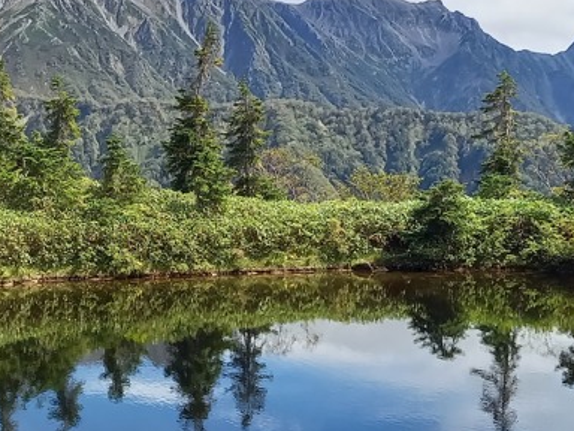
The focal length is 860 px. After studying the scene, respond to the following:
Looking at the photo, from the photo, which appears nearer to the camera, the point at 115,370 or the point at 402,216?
the point at 115,370

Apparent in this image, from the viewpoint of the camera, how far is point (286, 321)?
3113 centimetres

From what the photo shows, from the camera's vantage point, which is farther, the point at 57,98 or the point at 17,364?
the point at 57,98

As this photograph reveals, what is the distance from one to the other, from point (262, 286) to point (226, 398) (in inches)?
692

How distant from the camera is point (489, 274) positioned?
44.4 meters

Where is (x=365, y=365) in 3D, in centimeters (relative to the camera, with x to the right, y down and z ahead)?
(216, 431, 2526)

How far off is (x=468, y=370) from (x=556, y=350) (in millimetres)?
4084

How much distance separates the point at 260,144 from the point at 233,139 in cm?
195

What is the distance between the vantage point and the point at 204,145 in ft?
155

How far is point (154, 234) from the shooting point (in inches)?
1552

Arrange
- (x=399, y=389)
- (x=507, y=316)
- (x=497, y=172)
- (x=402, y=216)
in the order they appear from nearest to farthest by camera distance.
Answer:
1. (x=399, y=389)
2. (x=507, y=316)
3. (x=402, y=216)
4. (x=497, y=172)

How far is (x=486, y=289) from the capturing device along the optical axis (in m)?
39.7

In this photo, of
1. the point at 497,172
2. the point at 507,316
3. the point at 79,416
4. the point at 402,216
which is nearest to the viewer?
the point at 79,416

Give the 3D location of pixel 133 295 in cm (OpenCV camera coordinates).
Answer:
(-632, 331, 3482)

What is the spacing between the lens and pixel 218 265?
1623 inches

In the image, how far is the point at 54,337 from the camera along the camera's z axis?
26.6 m

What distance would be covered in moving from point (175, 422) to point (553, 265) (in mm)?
30702

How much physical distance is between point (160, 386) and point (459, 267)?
26.5 meters

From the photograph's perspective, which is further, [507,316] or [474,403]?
[507,316]

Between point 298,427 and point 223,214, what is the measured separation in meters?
24.1

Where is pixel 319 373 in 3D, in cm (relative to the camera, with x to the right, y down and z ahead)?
(83, 440, 2436)

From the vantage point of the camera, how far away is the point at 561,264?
1781 inches

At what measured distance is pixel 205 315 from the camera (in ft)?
103
